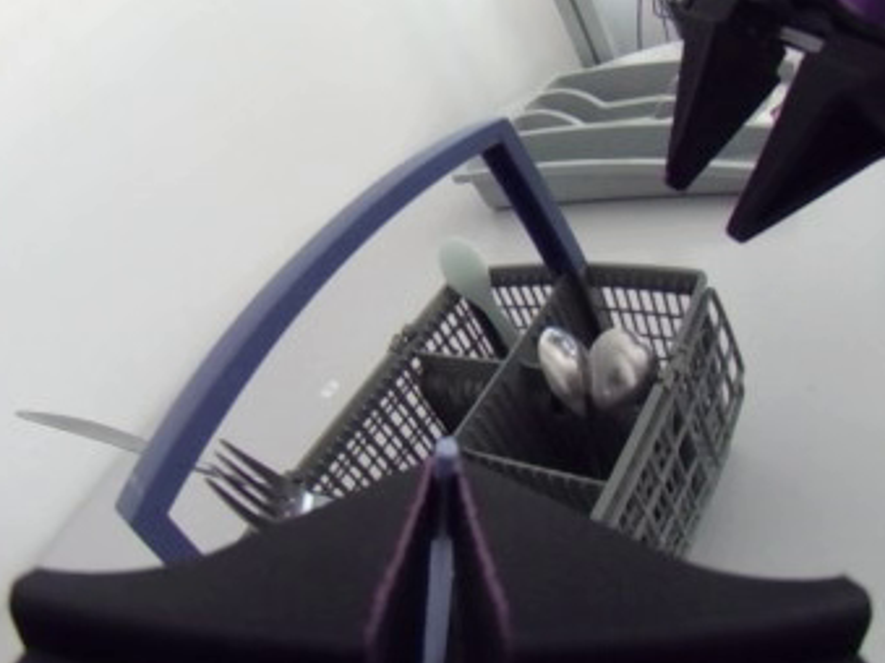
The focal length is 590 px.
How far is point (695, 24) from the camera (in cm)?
21.4
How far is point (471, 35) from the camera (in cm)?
104.2
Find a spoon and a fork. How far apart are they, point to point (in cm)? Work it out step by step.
Spoon: at (562, 358), depth ≈ 22.3 cm
Fork: at (262, 492), depth ≈ 19.5 cm
Offset in the image plane ≈ 11.8 cm
Depth offset = 22.3 - 19.5 = 2.8 cm
Distance = √(offset in the image plane² + depth offset²) = √(11.8² + 2.8²) = 12.1 cm
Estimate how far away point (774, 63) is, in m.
0.217
